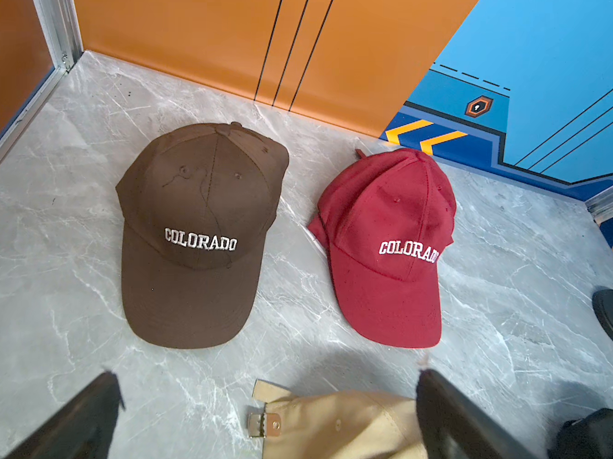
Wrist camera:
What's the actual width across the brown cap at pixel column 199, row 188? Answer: 16.7 centimeters
